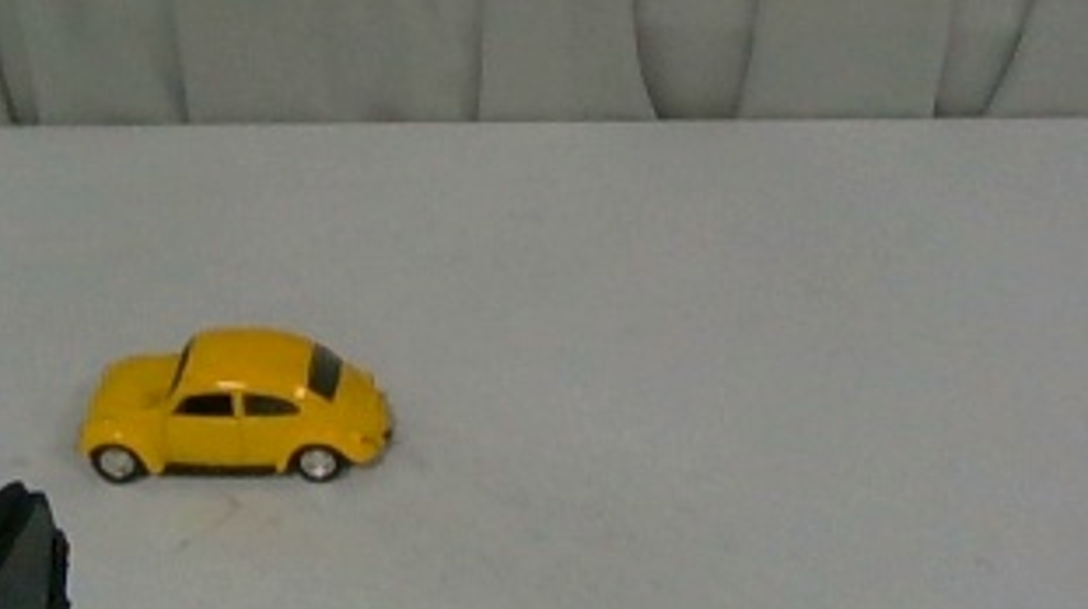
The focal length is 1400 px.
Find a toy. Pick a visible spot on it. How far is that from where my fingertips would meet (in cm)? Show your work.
Where the fingertips would meet: pixel (554, 494), depth ≈ 10.0 cm
Toy: pixel (253, 400), depth ≈ 45.1 cm
Ahead = object depth - fingertip depth = 45.1 - 10.0 = 35.1 cm
Right of the fingertips ≈ -7.0 cm
Down from the fingertips ≈ 4.8 cm
Distance = sqrt(ahead^2 + right^2 + down^2) = sqrt(35.1^2 + (-7.0)^2 + 4.8^2) = 36.1 cm
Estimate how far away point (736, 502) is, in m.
0.474
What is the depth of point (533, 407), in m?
0.519
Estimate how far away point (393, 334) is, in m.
0.560
